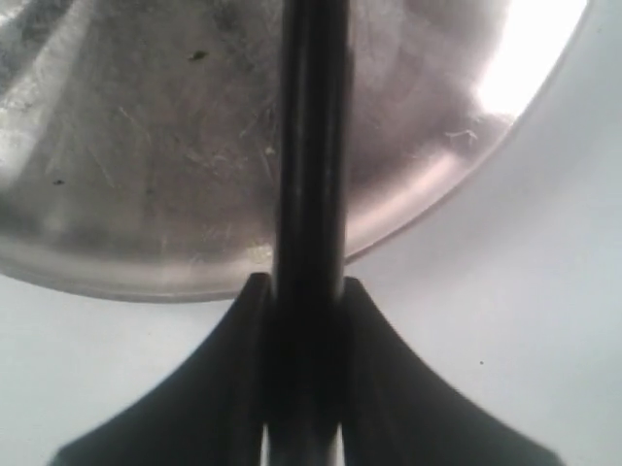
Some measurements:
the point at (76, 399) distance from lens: 19.3 centimetres.
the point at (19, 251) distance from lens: 16.9 centimetres.
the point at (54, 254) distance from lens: 17.0 centimetres.
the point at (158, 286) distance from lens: 17.6 centimetres.
